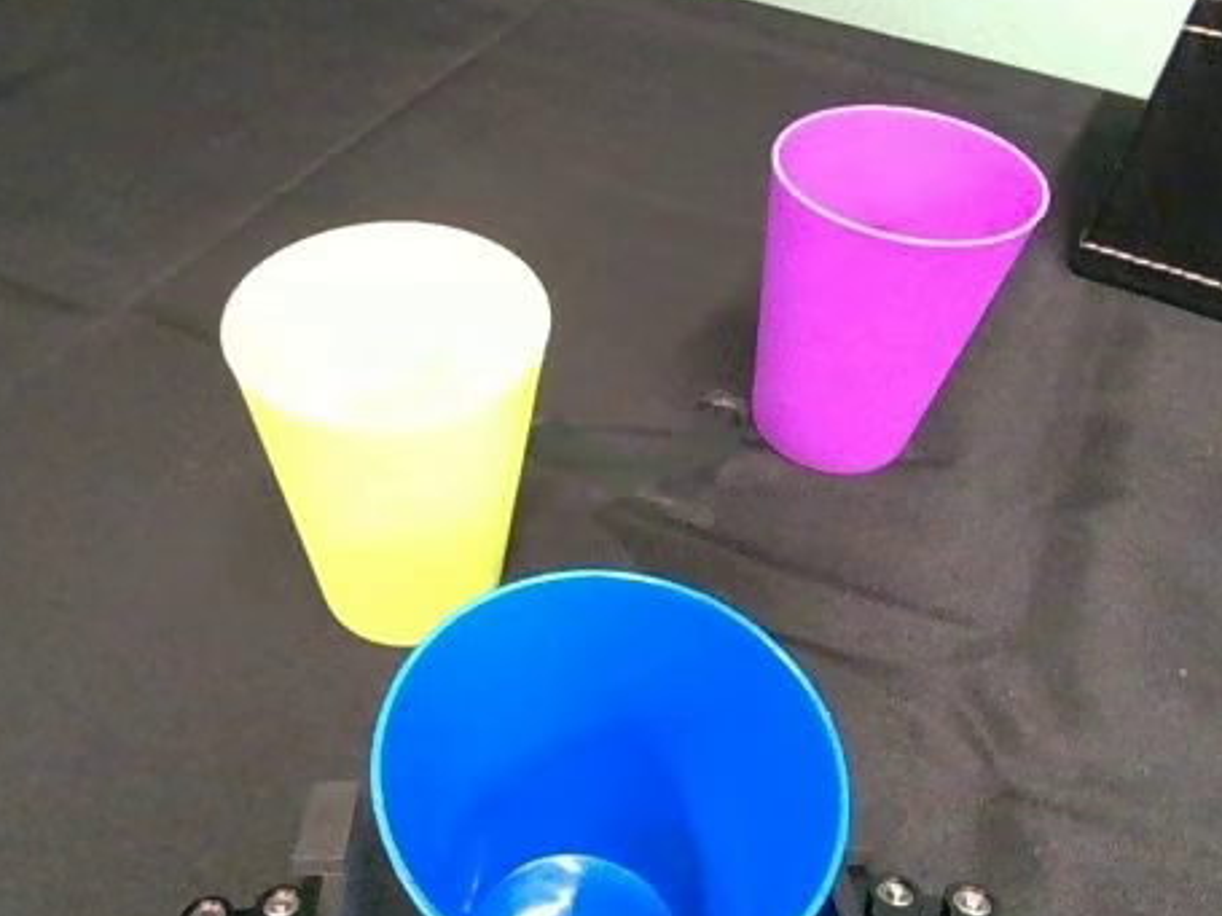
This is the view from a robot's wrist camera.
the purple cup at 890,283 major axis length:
9.4 cm
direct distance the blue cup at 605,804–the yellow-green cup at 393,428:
7.6 cm
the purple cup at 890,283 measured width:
5.7 cm
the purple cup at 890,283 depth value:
23.6 cm
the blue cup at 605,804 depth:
18.7 cm
